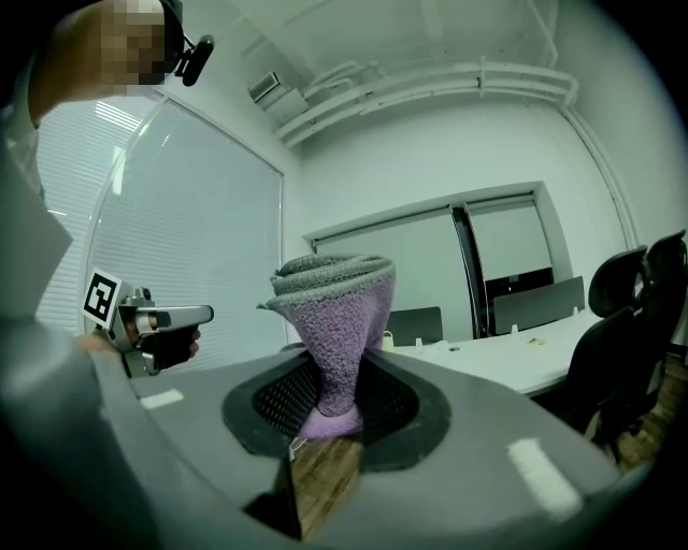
Measured from the camera, point 327,318 is 0.08 meters away.
The distance between the lens and the folded purple cloth located at 335,313 is 0.08 meters.
The range from the camera to point 282,342 is 1.17 meters.
The z-distance from the camera to point 344,243 is 1.52 meters.
